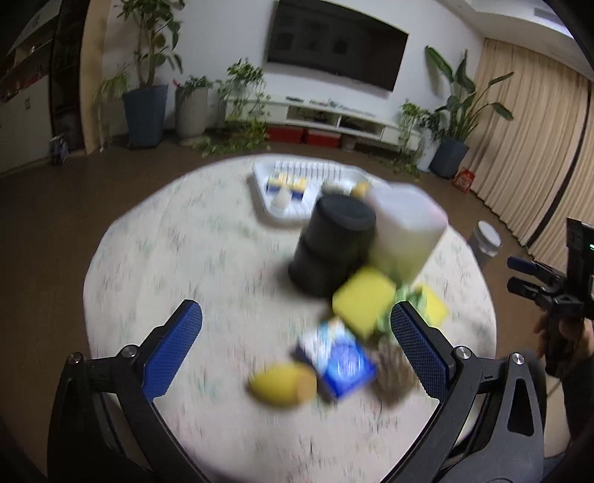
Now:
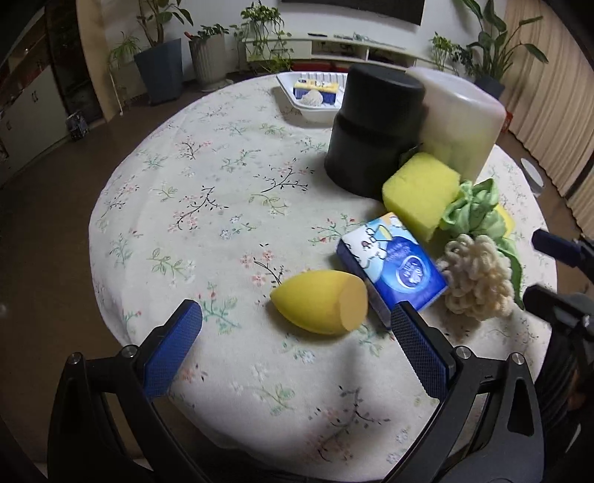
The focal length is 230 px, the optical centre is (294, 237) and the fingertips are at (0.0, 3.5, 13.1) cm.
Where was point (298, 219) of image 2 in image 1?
[267, 321]
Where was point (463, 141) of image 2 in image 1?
[405, 255]
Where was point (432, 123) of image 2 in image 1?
[379, 242]
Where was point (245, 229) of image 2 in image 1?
[226, 326]
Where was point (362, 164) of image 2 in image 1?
[318, 278]
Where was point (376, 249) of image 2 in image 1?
[323, 349]
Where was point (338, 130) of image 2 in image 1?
[301, 249]
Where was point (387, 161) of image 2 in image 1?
[339, 275]
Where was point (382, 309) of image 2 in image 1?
[327, 390]
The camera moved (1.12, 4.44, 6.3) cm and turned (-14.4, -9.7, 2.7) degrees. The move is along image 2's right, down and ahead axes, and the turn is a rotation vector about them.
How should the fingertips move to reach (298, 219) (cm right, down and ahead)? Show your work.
Match in image 1: (267, 321)
Lens distortion: too large to triangulate
Depth by eye ≈ 19.3 cm
Right of the camera = (x - centre x) × depth / focal length = (298 - 294) × 19.3 / 230 = 0.3 cm
Down from the camera = (y - centre y) × depth / focal length = (219 - 237) × 19.3 / 230 = -1.5 cm
Offset = (right, down, depth) - fingertips = (0.3, -1.5, 19.3) - (0.0, 3.5, 13.1) = (0.3, -5.0, 6.2) cm
Would the fingertips close on that exact spot? no
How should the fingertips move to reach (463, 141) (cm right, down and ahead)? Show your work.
Match in image 1: (405, 255)
Lens distortion: too large to triangulate
Depth by eye ≈ 15.7 cm
Right of the camera ≈ 15.8 cm
Down from the camera ≈ -9.0 cm
Offset = (right, down, depth) - fingertips = (15.8, -9.0, 15.7) - (0.0, 3.5, 13.1) = (15.8, -12.5, 2.6) cm
Would the fingertips close on that exact spot? no
